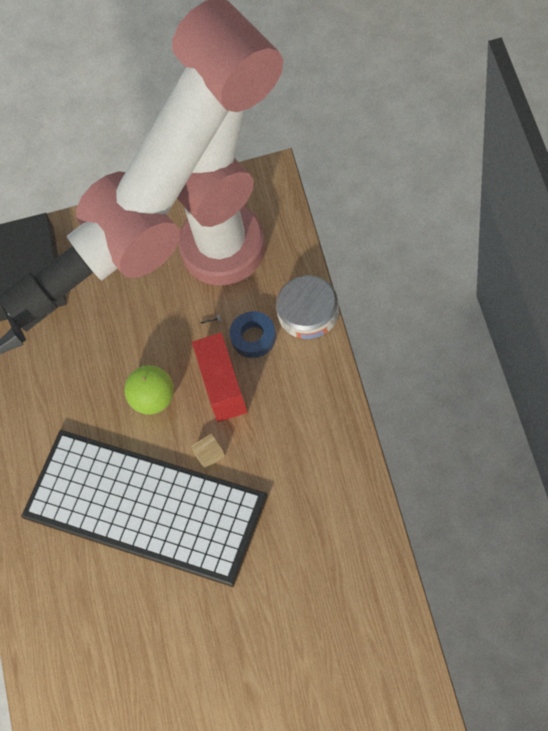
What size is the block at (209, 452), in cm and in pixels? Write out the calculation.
True size ≈ 3.4 cm
Endpoints: (201, 440), (215, 462)
Size in pixels = √((215 - 201)² + (462 - 440)²) = 26 px
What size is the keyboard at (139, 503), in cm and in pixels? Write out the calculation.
True size ≈ 30.2 cm
Endpoints: (40, 471), (251, 540)
Size in pixels = √((251 - 40)² + (540 - 471)²) = 222 px
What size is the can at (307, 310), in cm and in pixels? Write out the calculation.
True size ≈ 8.8 cm
Endpoints: (307, 275), (307, 338)
Size in pixels = 338 - 275 = 63 px
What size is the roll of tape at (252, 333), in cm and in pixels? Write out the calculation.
True size ≈ 6.5 cm
Endpoints: (245, 313), (260, 356)
Size in pixels = √((260 - 245)² + (356 - 313)²) = 46 px
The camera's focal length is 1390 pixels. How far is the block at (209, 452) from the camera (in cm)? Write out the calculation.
Distance from the camera = focal length · true size / size in pixels = 1390 · 3.4 / 26 = 181.8 cm
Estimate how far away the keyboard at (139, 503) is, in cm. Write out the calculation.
Distance from the camera = focal length · true size / size in pixels = 1390 · 30.2 / 222 = 189.1 cm
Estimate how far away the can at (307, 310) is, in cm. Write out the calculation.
Distance from the camera = focal length · true size / size in pixels = 1390 · 8.8 / 63 = 194.2 cm
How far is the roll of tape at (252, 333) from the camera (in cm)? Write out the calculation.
Distance from the camera = focal length · true size / size in pixels = 1390 · 6.5 / 46 = 196.4 cm
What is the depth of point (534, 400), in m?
2.33
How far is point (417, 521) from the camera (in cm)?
246.6
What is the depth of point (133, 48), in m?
2.98
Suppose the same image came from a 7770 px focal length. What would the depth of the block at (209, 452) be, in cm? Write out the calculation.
Distance from the camera = focal length · true size / size in pixels = 7770 · 3.4 / 26 = 1016.1 cm
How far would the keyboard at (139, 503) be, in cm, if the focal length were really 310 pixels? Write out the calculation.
Distance from the camera = focal length · true size / size in pixels = 310 · 30.2 / 222 = 42.2 cm
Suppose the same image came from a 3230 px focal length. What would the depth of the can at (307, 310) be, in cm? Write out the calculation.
Distance from the camera = focal length · true size / size in pixels = 3230 · 8.8 / 63 = 451.2 cm
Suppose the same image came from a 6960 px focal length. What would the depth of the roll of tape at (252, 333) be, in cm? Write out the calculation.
Distance from the camera = focal length · true size / size in pixels = 6960 · 6.5 / 46 = 983.5 cm
